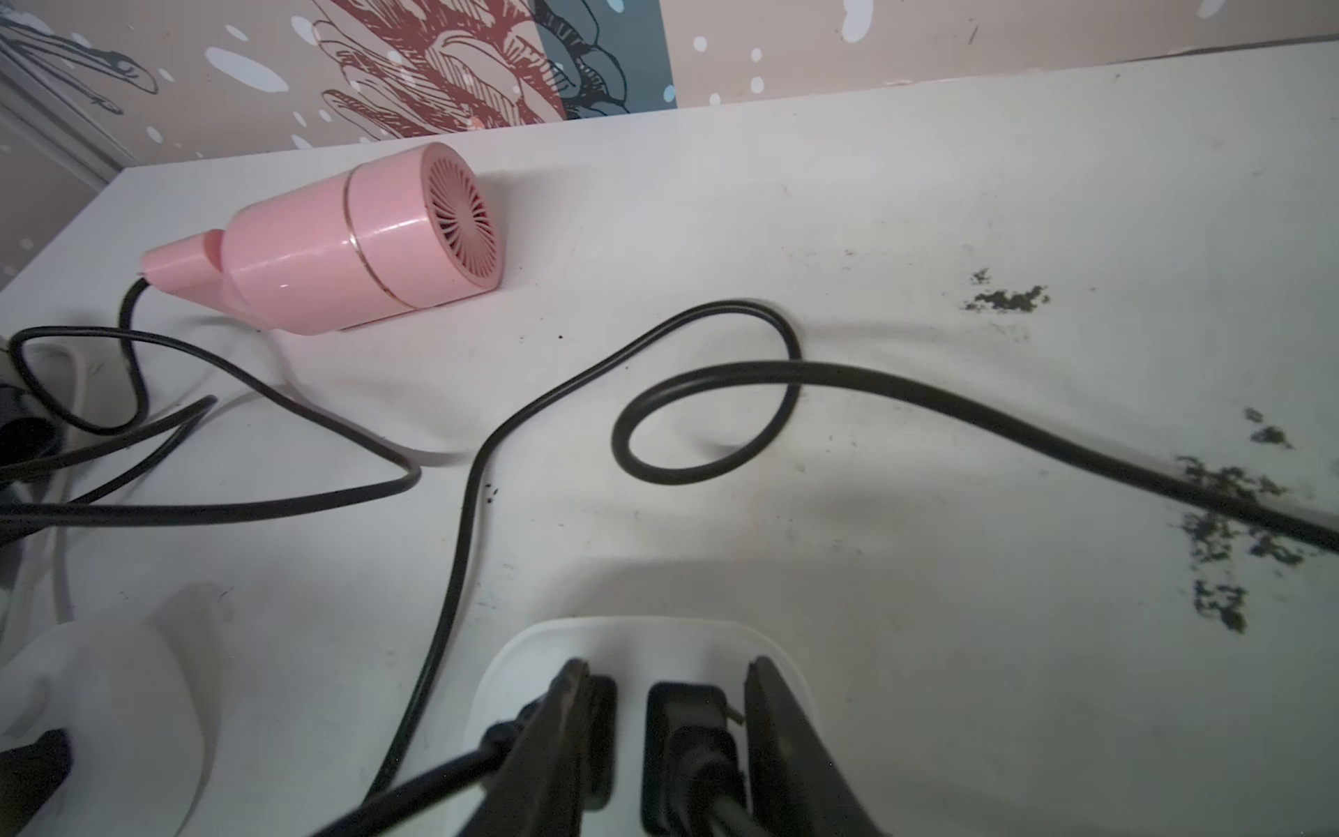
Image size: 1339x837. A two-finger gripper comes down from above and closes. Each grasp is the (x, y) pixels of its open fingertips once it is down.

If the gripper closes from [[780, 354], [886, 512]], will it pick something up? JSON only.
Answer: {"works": true}

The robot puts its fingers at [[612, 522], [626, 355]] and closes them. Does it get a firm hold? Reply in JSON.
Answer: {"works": false, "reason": "off_balance"}

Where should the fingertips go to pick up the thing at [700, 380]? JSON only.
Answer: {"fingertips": [[816, 352], [962, 526]]}

